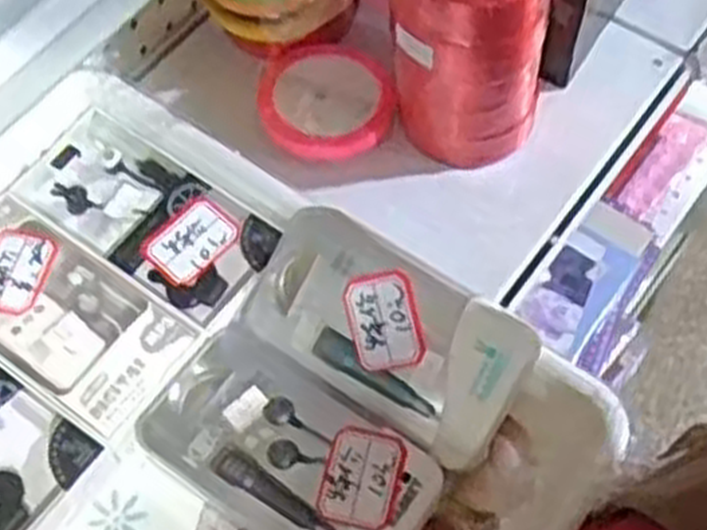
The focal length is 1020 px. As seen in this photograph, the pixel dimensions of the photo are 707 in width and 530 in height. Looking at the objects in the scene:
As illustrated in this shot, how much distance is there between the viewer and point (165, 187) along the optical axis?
59.2cm

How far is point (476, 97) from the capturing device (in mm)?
564

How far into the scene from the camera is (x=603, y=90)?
0.648 meters

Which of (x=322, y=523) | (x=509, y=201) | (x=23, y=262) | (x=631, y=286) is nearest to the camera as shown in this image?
(x=322, y=523)

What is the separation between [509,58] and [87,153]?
24.9cm

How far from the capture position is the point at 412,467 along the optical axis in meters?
0.496

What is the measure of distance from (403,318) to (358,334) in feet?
0.085

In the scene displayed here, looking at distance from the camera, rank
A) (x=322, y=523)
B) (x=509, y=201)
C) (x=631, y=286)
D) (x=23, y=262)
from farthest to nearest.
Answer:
(x=631, y=286), (x=509, y=201), (x=23, y=262), (x=322, y=523)

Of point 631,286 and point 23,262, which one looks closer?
point 23,262

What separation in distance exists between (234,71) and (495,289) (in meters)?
0.229

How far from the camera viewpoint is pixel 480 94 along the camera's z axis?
0.562m

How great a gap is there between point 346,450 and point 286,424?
0.035 meters

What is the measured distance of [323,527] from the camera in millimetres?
486

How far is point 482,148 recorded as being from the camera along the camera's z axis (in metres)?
0.608

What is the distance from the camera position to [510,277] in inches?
22.96

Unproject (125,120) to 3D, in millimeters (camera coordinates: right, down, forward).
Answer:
(-135, -86, 602)

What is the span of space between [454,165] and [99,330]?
0.750ft

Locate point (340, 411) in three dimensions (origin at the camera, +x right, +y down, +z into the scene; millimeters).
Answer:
(-7, 74, 516)

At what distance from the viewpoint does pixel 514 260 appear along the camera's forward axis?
0.591 meters

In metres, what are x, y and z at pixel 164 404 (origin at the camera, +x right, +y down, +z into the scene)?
(-0.097, 0.071, 0.523)

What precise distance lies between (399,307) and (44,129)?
0.840ft

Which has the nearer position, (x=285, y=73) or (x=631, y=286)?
(x=285, y=73)

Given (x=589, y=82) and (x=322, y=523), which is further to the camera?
(x=589, y=82)
